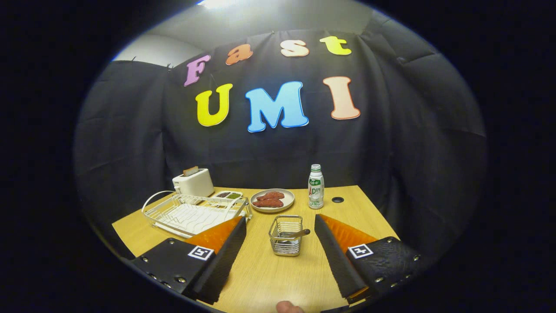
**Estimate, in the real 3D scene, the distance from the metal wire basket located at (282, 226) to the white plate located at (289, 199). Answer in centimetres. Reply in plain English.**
The estimated distance from the white plate located at (289, 199) to the metal wire basket located at (282, 226) is 26.7 cm.

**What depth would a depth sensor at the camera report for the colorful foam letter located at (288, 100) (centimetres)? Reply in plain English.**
The image puts the colorful foam letter located at (288, 100) at a depth of 72.1 cm.

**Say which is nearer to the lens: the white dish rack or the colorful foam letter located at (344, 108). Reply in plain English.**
For the white dish rack versus the colorful foam letter located at (344, 108), closer to the camera is the white dish rack.

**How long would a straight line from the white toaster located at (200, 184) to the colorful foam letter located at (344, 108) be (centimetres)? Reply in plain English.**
The vector from the white toaster located at (200, 184) to the colorful foam letter located at (344, 108) has a length of 90.9 cm.

